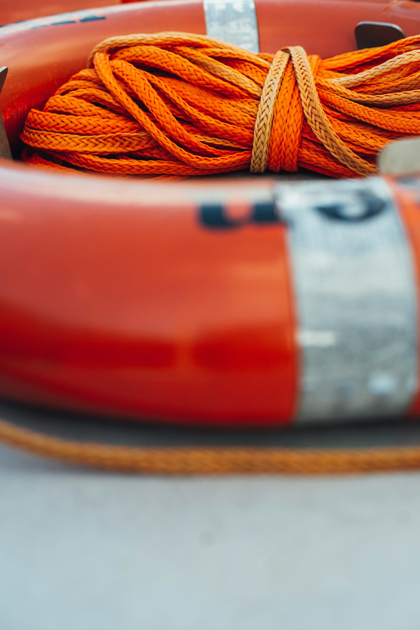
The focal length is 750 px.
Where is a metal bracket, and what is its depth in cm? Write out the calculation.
Position in the image: (376, 34)
Edges: (354, 35), (403, 32)
Apparent size = sqrt((403 - 354)^2 + (35 - 32)^2) = 49 px
Actual size: about 3.7 cm
Distance = focal length * actual size / apparent size = 750 * 3.7 / 49 = 56.6 cm
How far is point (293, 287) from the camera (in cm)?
33.2
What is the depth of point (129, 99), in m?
0.482
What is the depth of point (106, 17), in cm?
58.7
